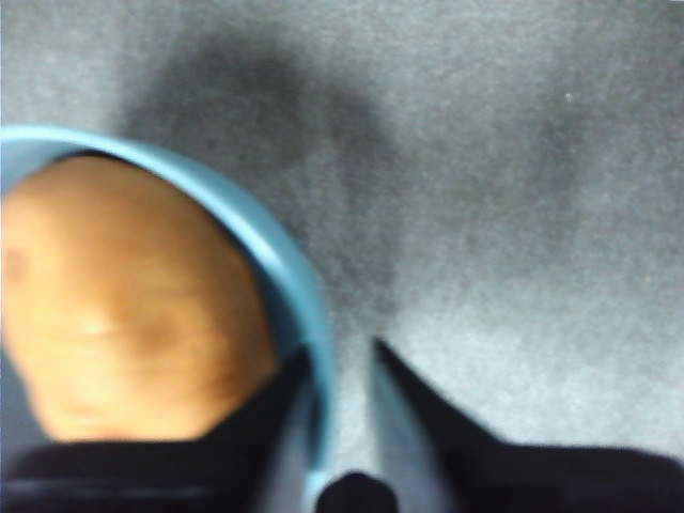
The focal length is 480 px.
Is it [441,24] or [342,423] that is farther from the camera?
[342,423]

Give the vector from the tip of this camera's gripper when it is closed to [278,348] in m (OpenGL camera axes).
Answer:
(-0.021, -0.001, -0.005)

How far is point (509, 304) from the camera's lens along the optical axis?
0.14m

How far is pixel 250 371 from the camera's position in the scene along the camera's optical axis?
125mm

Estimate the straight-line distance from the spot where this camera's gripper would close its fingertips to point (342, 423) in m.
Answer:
0.05

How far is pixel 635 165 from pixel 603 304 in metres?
0.04

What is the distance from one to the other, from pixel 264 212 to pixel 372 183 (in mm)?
33

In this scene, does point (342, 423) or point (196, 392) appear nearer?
point (196, 392)

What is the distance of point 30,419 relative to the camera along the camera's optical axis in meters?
0.19

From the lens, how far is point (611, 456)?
0.06 metres

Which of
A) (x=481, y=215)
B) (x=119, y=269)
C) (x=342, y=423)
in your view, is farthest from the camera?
(x=342, y=423)

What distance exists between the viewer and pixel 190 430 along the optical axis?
0.385 feet

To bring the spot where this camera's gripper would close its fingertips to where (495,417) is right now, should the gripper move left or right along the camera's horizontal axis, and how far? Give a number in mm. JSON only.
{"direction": "right", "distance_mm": 45}

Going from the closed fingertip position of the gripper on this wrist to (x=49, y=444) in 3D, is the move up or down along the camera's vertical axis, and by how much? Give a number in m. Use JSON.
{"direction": "down", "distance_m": 0.045}

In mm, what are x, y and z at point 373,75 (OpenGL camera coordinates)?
(6, 50, -133)

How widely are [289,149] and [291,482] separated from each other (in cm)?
9.4

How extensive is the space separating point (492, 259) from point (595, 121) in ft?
0.14

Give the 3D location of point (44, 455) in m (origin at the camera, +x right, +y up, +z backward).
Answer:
(-0.035, -0.023, -0.055)

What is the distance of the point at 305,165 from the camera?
14.6 centimetres

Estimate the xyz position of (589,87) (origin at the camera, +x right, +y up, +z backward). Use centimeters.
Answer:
(5.8, 4.1, -11.8)

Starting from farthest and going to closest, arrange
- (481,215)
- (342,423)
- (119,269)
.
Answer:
(342,423) → (481,215) → (119,269)

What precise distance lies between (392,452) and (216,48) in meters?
0.12

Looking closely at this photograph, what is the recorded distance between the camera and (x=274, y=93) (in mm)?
143

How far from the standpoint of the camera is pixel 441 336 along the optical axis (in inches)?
5.79

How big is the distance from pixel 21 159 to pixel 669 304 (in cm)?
17.2

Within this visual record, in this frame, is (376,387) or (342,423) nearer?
(376,387)

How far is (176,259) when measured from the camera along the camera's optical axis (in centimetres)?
11.4
